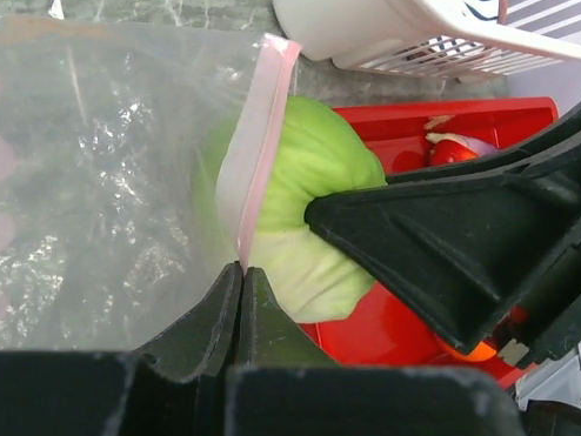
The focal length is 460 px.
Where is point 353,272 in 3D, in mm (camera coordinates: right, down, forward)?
(25, 22, 189)

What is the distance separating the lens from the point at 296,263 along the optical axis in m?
0.183

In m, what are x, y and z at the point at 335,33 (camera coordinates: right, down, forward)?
(0.038, -0.155, 0.389)

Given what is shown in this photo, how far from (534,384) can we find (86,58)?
0.684m

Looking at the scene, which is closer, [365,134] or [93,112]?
[93,112]

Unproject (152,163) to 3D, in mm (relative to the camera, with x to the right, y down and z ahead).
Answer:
(-110, -43, 362)

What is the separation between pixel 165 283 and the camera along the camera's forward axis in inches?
14.00

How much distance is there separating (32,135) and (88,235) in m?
0.080

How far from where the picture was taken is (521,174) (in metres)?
0.148

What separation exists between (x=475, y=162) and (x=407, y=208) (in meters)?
0.050

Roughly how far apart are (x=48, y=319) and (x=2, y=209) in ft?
0.263

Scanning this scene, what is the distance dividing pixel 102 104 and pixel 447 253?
0.282 m

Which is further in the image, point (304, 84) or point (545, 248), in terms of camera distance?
point (304, 84)

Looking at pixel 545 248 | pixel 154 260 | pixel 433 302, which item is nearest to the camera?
pixel 545 248

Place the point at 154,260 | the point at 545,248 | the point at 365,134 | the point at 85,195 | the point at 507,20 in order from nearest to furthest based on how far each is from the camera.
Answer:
1. the point at 545,248
2. the point at 85,195
3. the point at 154,260
4. the point at 365,134
5. the point at 507,20

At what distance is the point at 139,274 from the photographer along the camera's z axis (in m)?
0.344

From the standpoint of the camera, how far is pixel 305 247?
0.602ft

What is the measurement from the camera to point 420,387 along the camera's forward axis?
0.106 ft

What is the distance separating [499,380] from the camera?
0.470m

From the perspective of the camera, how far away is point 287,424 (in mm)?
30

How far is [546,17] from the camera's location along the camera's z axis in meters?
0.569

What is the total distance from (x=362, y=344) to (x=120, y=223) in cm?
26.3

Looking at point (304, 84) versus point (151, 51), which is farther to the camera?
point (304, 84)
